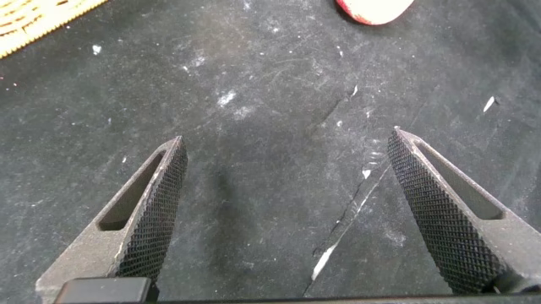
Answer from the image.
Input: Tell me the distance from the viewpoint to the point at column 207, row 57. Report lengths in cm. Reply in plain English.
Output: Close to 19.2 cm.
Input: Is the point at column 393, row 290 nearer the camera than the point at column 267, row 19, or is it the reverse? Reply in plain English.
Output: The point at column 393, row 290 is closer to the camera.
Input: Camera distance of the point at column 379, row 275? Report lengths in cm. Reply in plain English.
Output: Looks like 17.5 cm.
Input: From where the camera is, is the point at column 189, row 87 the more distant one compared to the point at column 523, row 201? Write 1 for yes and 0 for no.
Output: 0
